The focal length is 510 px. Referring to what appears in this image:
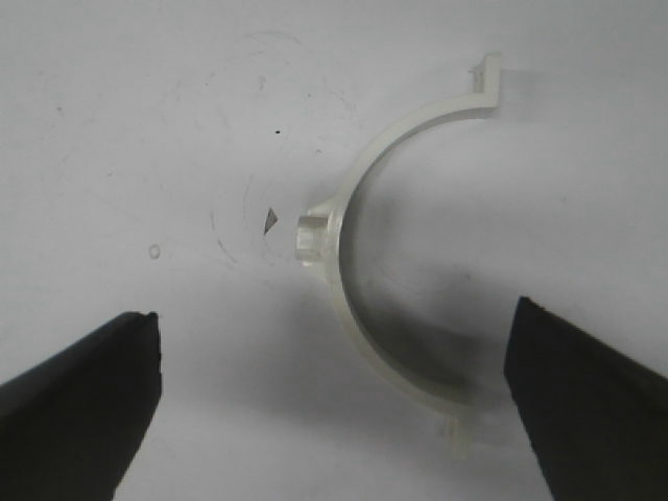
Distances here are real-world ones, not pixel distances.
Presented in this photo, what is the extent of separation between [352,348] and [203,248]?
0.076 meters

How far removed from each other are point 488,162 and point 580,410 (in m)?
0.142

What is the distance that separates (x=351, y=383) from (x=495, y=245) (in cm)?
8.2

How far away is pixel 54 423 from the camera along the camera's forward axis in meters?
0.071

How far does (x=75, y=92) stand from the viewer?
0.223m

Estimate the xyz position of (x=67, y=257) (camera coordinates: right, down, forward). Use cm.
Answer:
(-11.5, 1.3, 22.2)

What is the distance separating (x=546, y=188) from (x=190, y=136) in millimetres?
150

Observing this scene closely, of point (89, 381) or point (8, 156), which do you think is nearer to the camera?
point (89, 381)

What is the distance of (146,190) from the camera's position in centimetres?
22.0

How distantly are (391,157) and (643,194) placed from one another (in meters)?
0.101

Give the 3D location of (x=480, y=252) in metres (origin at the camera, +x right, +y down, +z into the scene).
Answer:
(0.060, 0.010, 0.210)

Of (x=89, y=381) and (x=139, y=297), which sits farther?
(x=139, y=297)

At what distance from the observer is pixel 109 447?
0.086 meters

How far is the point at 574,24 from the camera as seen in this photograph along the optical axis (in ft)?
0.689

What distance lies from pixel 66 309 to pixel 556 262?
0.678 ft

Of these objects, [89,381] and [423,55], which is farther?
[423,55]

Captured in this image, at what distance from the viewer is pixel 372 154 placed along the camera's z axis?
0.212 metres

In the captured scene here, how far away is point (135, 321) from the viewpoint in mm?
99

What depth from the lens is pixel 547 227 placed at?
20.9 centimetres

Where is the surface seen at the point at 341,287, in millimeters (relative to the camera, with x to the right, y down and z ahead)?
(3, 25, 211)

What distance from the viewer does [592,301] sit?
0.207m
